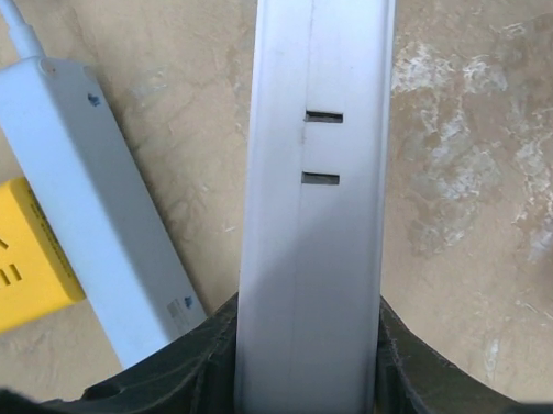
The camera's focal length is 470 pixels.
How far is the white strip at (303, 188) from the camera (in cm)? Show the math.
Physical span: about 2.8 cm
Opposite edges: (247, 186), (382, 193)
Span in pixels = sqrt((382 - 247)^2 + (193 - 186)^2) = 135 px
Depth = focal length * physical span / span in pixels = 470 * 2.8 / 135 = 9.7 cm
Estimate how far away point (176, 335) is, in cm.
22.3
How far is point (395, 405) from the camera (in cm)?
7.8
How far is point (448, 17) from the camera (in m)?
0.213
